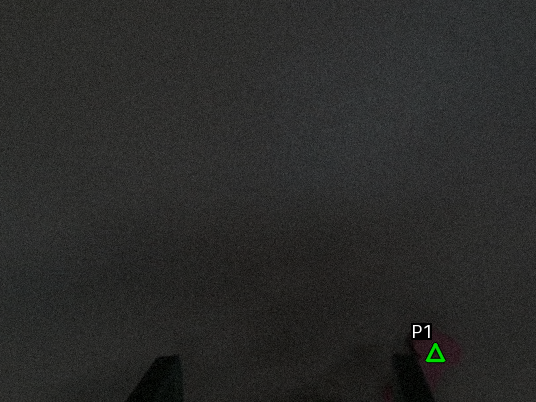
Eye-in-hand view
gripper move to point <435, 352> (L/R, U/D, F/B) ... 5.0 cm to the right; 0.3 cm up; 0.9 cm forward
